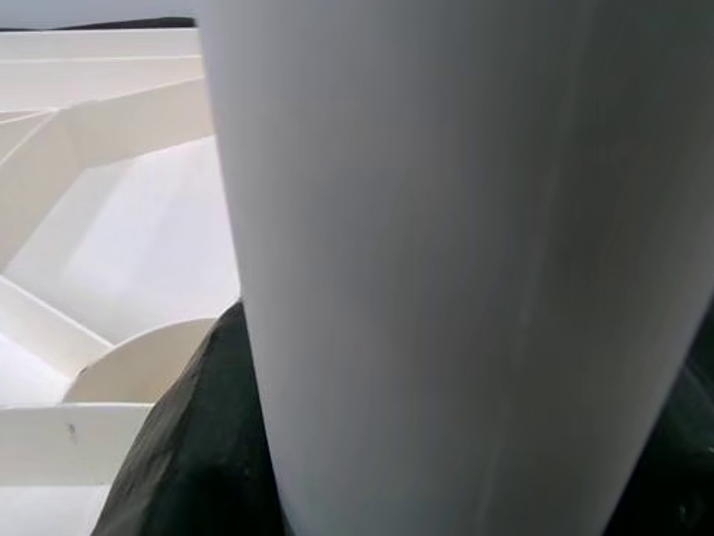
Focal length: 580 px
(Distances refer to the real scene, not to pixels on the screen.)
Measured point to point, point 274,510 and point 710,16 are 2 inches apart.
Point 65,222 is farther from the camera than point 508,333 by 8 inches.
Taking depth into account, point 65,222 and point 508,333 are 9 inches apart.
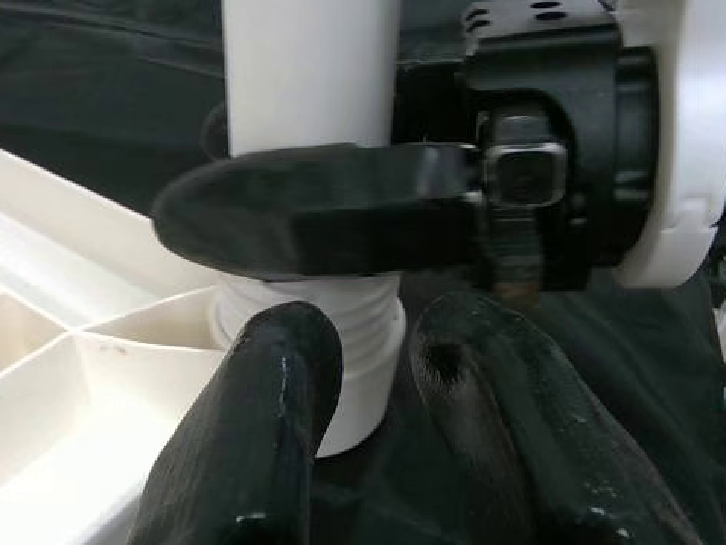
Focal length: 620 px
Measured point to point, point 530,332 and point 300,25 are 3 inches apart.
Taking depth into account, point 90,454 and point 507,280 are 4 inches apart.
